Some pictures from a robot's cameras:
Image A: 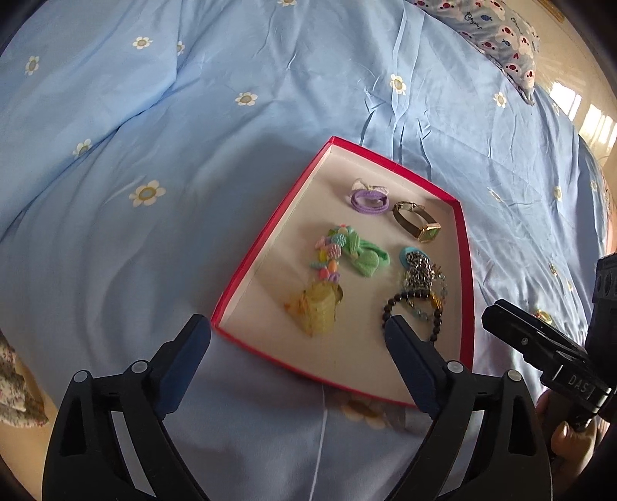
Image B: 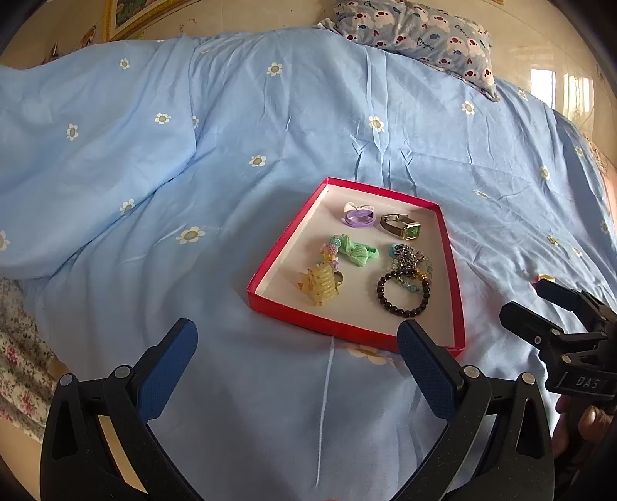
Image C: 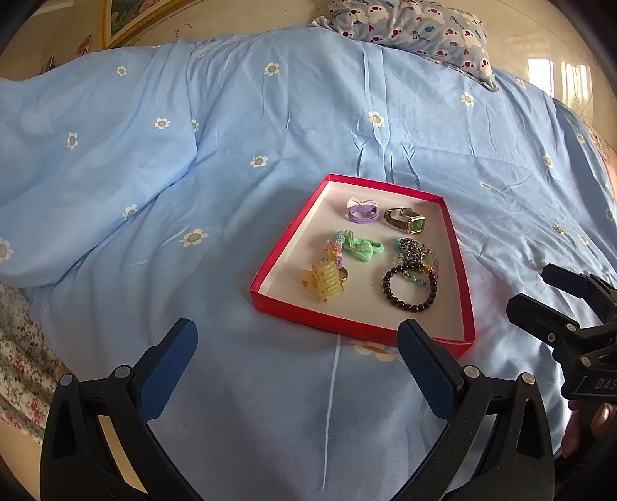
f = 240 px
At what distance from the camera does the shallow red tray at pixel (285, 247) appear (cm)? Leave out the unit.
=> 27.3
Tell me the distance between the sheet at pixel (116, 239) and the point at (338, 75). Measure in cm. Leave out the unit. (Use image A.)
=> 49.4
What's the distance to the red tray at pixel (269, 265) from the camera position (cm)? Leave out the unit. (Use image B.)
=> 25.1
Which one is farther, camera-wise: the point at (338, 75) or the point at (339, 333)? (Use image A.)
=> point at (338, 75)
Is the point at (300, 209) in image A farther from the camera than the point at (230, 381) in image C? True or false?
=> true
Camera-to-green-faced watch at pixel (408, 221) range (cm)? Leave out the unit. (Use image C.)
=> 29.9
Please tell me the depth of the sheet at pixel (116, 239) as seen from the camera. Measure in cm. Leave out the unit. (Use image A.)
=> 20.1
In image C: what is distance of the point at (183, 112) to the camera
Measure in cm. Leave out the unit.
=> 59.8
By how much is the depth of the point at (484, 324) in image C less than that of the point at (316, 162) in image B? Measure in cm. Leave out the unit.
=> 37.7
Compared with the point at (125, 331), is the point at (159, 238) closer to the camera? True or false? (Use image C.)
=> false
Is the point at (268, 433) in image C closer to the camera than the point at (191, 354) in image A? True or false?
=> false
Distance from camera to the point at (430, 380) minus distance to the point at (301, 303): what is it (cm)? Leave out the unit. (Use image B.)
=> -16.4
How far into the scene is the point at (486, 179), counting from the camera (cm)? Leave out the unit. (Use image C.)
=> 44.1
